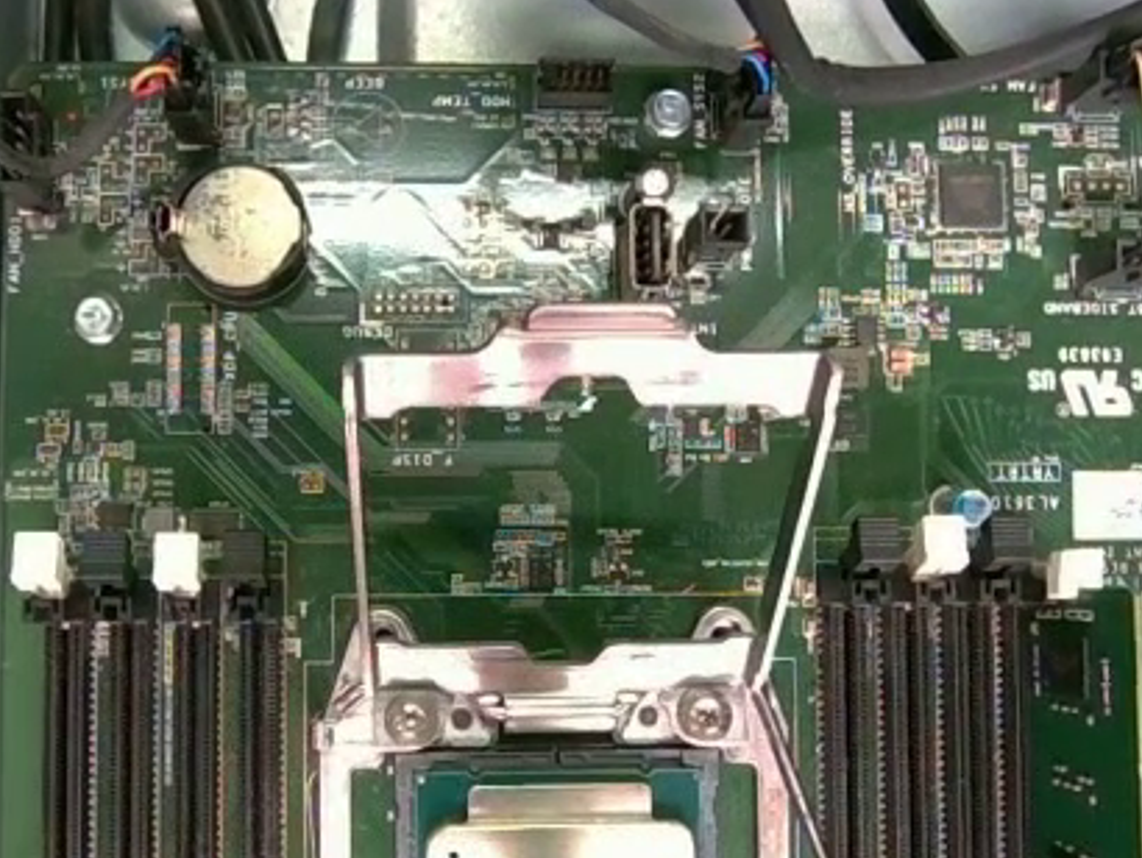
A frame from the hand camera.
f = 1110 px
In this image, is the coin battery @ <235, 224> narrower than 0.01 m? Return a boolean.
False

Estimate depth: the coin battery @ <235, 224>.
17.6 cm.

